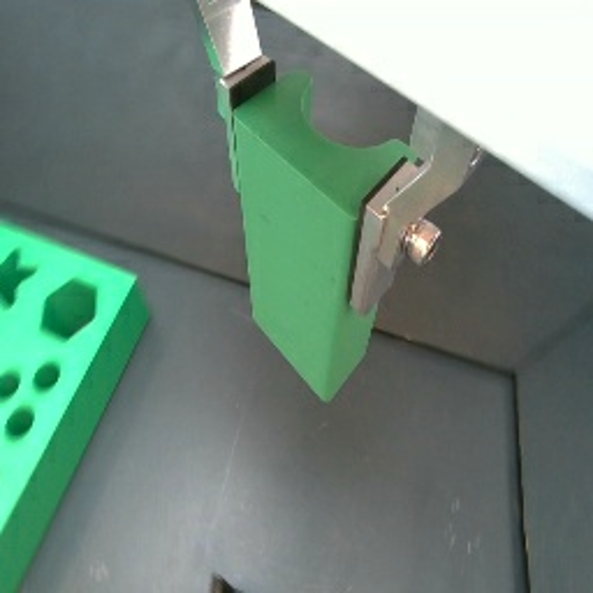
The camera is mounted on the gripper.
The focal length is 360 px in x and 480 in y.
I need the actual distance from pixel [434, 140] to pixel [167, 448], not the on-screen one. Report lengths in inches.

around 12.0 in

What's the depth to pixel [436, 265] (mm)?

around 353 mm

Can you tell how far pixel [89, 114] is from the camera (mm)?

around 403 mm

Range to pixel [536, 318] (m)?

around 0.343 m

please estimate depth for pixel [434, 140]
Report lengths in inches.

around 3.8 in

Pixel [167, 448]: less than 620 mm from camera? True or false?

true

